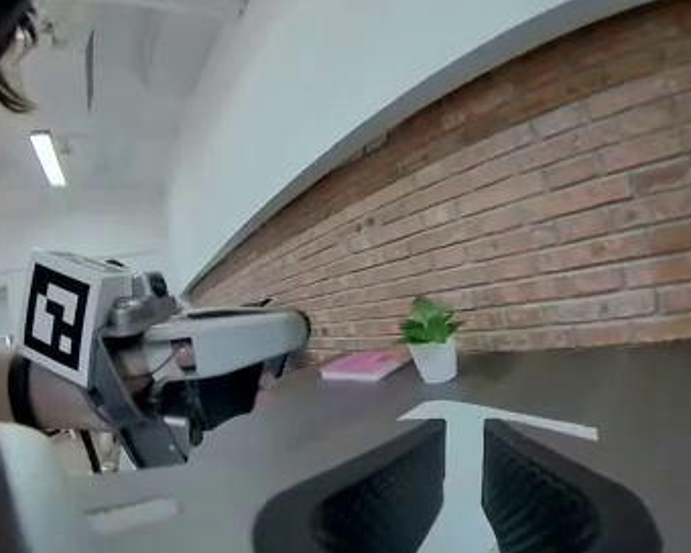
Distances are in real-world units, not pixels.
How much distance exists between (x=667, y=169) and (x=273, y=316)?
24.88 inches

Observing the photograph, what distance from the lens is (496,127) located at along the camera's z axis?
593 mm

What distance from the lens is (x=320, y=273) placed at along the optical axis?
1341 mm

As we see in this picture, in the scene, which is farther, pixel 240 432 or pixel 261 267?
pixel 261 267

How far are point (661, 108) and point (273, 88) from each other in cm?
136.9

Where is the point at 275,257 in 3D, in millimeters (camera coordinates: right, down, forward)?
(-377, -101, 1720)

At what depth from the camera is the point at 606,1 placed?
27.9 cm

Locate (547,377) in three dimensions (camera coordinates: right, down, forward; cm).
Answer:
(35.1, 19.2, 45.1)

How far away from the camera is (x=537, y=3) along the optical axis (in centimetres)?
35.5

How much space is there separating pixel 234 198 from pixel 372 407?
147.8 centimetres

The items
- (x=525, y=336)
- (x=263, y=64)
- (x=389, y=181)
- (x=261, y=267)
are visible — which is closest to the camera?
(x=525, y=336)

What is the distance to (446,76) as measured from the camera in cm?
57.8

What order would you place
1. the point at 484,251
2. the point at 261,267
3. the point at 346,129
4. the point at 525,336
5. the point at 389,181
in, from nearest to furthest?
the point at 525,336, the point at 484,251, the point at 346,129, the point at 389,181, the point at 261,267

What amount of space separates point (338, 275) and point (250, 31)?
1.46 m

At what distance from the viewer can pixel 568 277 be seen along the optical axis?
50.6 cm

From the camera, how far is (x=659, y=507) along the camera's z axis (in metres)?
0.13

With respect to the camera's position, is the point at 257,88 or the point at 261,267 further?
the point at 261,267

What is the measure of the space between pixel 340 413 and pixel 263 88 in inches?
54.24

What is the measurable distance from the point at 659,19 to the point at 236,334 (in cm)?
79.6

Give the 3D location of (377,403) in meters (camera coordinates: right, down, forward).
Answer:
(0.055, 0.272, 0.637)

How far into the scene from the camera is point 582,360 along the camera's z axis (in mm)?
447

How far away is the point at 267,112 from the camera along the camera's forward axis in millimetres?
1300

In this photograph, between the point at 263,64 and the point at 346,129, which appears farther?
the point at 263,64
